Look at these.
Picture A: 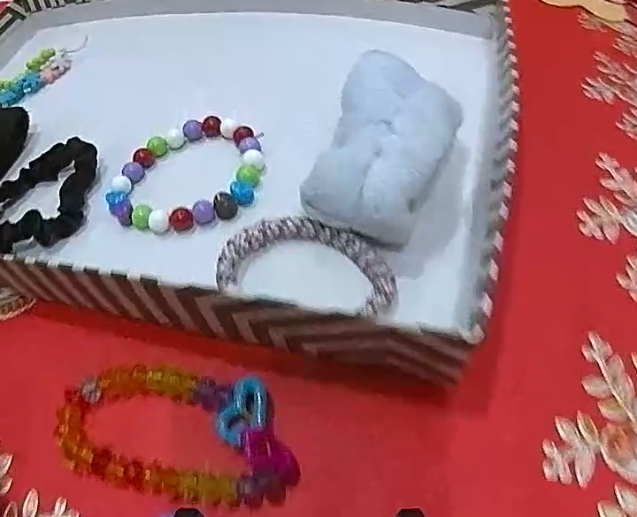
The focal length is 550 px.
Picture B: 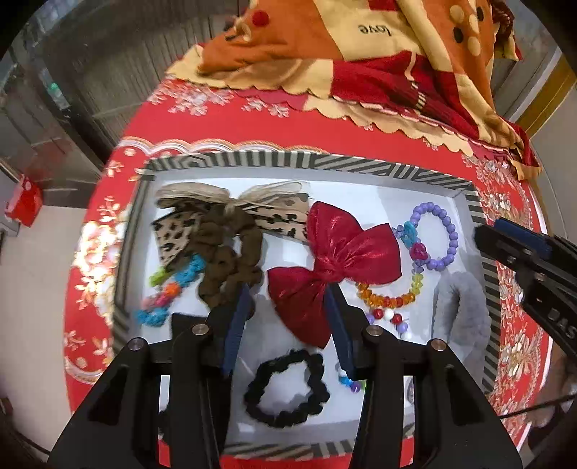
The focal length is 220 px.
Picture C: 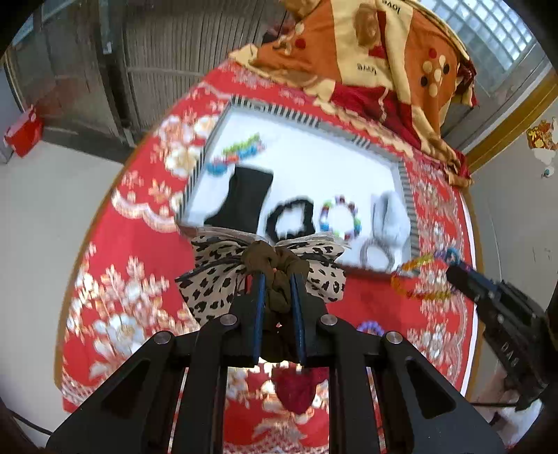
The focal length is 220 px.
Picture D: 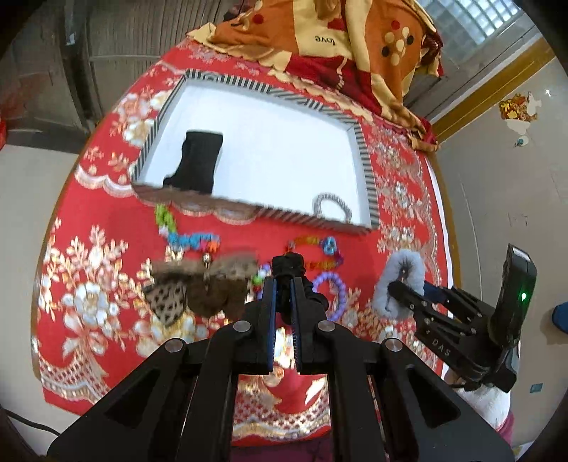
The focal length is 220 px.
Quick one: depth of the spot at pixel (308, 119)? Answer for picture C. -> 12.4 inches
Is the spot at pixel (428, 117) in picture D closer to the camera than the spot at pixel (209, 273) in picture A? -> No
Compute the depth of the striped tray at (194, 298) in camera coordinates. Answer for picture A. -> 6.5 inches
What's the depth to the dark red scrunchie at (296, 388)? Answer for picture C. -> 7.3 inches
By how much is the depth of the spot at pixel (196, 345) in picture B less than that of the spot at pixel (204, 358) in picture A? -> 4.7 inches
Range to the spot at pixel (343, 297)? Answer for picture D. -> 10.8 inches
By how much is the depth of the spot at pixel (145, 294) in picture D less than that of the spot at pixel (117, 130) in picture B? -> 18.8 inches
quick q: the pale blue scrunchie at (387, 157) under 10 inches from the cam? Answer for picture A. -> Yes
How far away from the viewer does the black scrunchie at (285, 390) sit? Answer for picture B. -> 5.5 inches
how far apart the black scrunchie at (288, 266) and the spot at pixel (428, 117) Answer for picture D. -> 39.2 inches
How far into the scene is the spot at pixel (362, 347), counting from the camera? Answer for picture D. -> 2.7 inches
